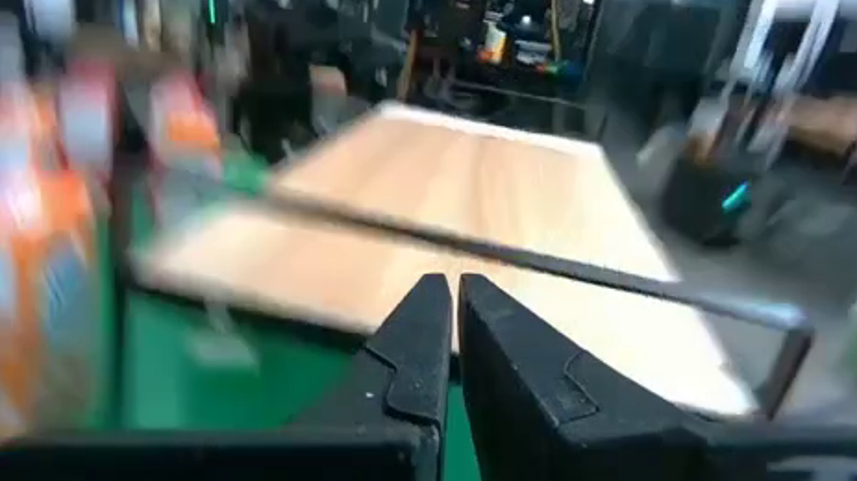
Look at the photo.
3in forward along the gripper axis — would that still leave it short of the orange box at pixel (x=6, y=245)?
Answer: yes
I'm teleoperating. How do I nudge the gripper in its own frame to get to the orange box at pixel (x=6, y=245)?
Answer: Move 0.190m left, 0.056m down and 0.148m forward.
